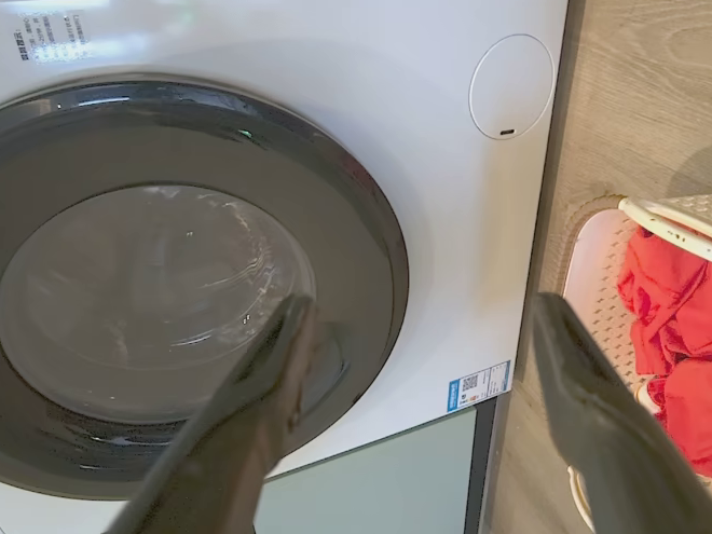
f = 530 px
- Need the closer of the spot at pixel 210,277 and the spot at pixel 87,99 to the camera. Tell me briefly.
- Should be the spot at pixel 87,99.
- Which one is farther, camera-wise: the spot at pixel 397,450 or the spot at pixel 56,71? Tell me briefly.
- That would be the spot at pixel 397,450.
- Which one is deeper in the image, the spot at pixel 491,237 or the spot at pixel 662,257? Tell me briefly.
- The spot at pixel 491,237 is more distant.
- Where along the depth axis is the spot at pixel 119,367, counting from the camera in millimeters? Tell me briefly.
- Around 618 mm.
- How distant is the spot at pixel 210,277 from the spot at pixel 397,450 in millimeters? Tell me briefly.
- approx 417 mm
